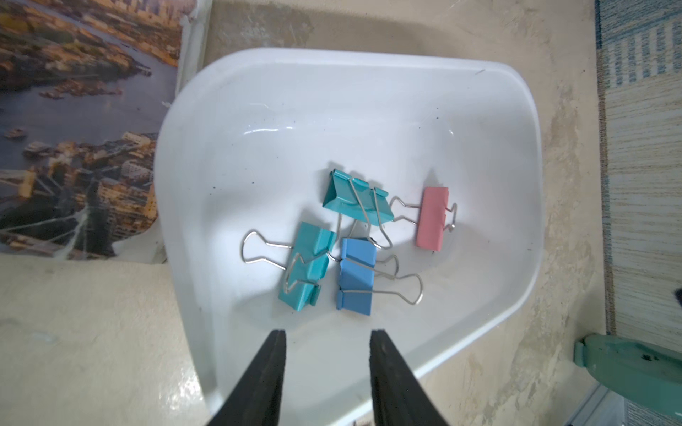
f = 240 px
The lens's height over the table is sixteen centimetres.
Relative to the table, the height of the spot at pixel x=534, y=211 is six centimetres.
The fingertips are eight centimetres off the table.
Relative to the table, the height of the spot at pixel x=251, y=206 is zero centimetres.
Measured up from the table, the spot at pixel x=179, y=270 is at seven centimetres.
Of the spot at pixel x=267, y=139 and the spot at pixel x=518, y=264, the spot at pixel x=267, y=139 is lower.
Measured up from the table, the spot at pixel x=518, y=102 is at six centimetres.
